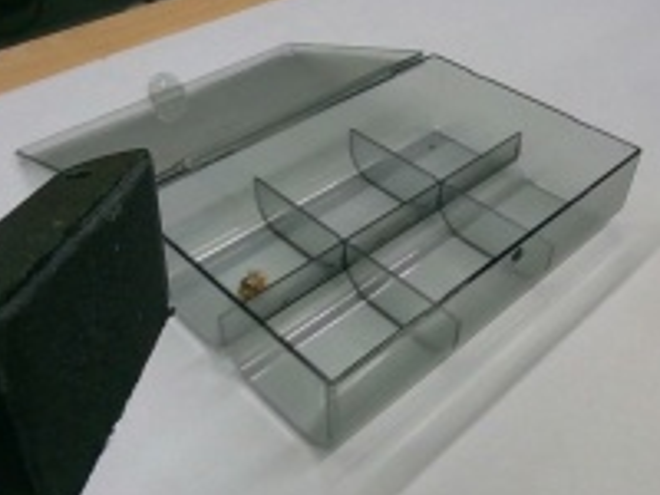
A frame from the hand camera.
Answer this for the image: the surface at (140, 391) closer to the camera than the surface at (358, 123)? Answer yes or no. yes
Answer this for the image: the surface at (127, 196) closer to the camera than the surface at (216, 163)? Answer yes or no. yes
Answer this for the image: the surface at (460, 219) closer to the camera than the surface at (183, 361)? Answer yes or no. no
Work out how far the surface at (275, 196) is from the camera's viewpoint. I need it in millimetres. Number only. 316
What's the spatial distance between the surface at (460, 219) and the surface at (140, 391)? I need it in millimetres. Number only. 158
